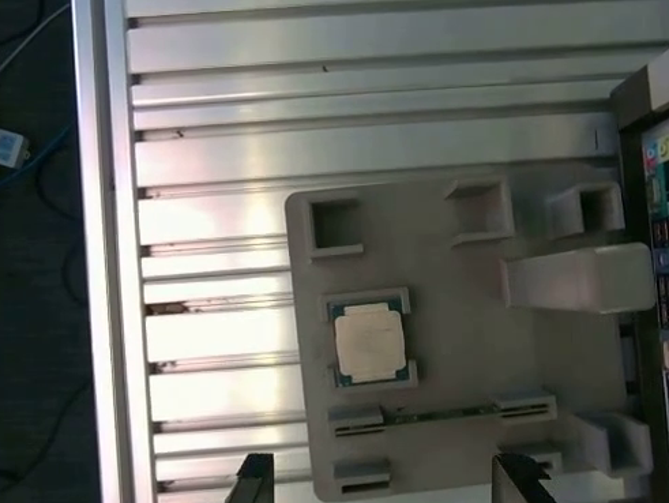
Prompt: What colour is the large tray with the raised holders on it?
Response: Grey

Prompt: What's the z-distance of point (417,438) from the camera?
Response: 14.0 inches.

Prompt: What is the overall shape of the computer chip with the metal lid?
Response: Roughly square

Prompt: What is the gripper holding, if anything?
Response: Nothing

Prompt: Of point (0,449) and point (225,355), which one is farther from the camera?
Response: Point (0,449).

